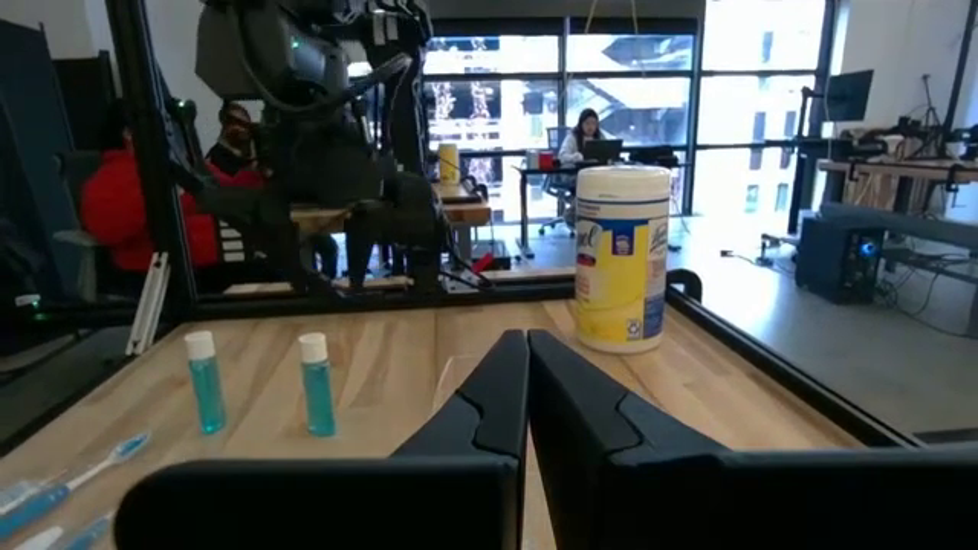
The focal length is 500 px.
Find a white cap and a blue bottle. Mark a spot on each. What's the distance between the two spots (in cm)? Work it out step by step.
White cap: pixel (314, 352), depth ≈ 42.3 cm
Blue bottle: pixel (205, 375), depth ≈ 44.0 cm
Difference in the image plane ≈ 10.6 cm
Depth difference = 44.0 - 42.3 = 1.7 cm
Distance = sqrt(difference in the image plane^2 + depth difference^2) = sqrt(10.6^2 + 1.7^2) = 10.7 cm
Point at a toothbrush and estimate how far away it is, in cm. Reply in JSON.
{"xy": [35, 509], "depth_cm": 35.6}
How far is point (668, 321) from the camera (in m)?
0.67
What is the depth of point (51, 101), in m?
2.94
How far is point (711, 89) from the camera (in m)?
4.64
